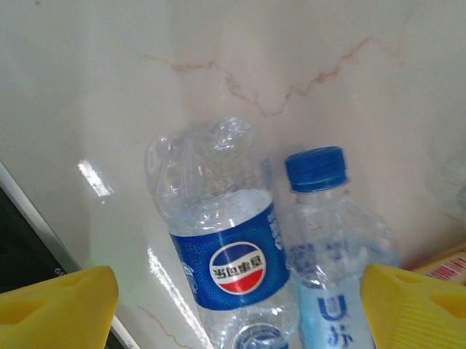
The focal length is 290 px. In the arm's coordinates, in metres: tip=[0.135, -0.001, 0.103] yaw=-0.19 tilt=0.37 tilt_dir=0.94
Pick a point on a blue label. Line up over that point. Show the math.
Blue label: at (234, 267)
Spot straight below the gripper: (225, 243)
Error right in the image: about 0.004 m
Error up in the image: about -0.011 m
Image right, in the arm's axes = (cos(yaw), sin(yaw)) = (cos(-0.19), sin(-0.19)) = (0.982, -0.189)
Image up, in the arm's axes = (-sin(yaw), cos(yaw)) = (0.189, 0.982)
Move = error right * image right + error up * image up = 0.004 * (0.982, -0.189) + (-0.011) * (0.189, 0.982) = (0.002, -0.012) m
Goal = tip + move = (0.135, -0.001) + (0.002, -0.012) = (0.137, -0.013) m
Length of the move = sqrt(0.002^2 + (-0.012)^2) = 0.012 m
Lined up already (within 0.02 m)? 0.012 < 0.02, so yes
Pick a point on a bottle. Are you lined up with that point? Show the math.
Bottle: at (209, 181)
Spot straight below the gripper: (225, 243)
Error right in the image: about -0.006 m
Error up in the image: about 0.027 m
Image right, in the arm's axes = (cos(yaw), sin(yaw)) = (cos(-0.19), sin(-0.19)) = (0.982, -0.189)
Image up, in the arm's axes = (-sin(yaw), cos(yaw)) = (0.189, 0.982)
Move = error right * image right + error up * image up = -0.006 * (0.982, -0.189) + 0.027 * (0.189, 0.982) = (-0.001, 0.028) m
Goal = tip + move = (0.135, -0.001) + (-0.001, 0.028) = (0.134, 0.027) m
Length of the move = sqrt((-0.001)^2 + 0.028^2) = 0.028 m
Lined up (within 0.02 m)? 0.028 >= 0.02, so no
